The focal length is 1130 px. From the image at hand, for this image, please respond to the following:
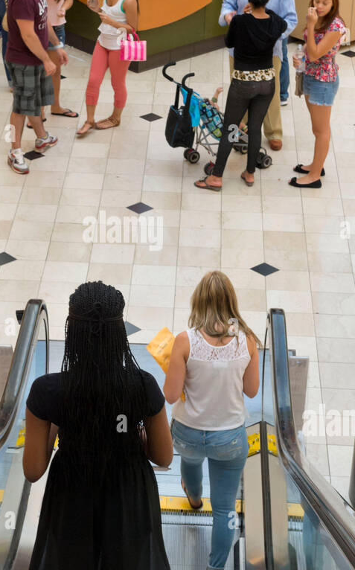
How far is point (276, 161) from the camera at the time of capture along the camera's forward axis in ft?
28.0

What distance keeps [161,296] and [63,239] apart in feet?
3.12

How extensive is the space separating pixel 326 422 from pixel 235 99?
102 inches

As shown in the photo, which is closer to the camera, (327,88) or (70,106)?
(327,88)

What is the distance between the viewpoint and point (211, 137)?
899cm

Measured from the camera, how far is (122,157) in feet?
27.8

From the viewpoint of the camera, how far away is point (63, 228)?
296 inches

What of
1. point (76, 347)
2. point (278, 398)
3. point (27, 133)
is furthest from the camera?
point (27, 133)

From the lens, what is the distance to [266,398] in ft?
16.2

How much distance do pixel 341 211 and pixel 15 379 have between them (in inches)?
160

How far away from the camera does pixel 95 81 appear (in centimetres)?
852

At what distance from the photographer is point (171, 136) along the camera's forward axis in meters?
8.01

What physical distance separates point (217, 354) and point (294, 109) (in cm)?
557

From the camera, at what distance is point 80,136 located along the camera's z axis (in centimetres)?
873

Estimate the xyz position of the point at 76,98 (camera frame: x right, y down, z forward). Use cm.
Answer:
(-85, -156, 937)

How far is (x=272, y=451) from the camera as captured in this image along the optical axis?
15.1 ft

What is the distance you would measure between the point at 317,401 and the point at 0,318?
1901 mm

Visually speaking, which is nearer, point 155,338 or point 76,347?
point 76,347

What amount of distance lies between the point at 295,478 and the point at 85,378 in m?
1.08

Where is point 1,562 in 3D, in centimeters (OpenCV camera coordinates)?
(-67, 106, 430)

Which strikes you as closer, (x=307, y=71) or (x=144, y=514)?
(x=144, y=514)

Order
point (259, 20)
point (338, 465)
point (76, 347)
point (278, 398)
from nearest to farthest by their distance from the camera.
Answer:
point (76, 347)
point (278, 398)
point (338, 465)
point (259, 20)

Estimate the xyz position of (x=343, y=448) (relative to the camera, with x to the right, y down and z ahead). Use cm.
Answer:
(85, 83, 582)
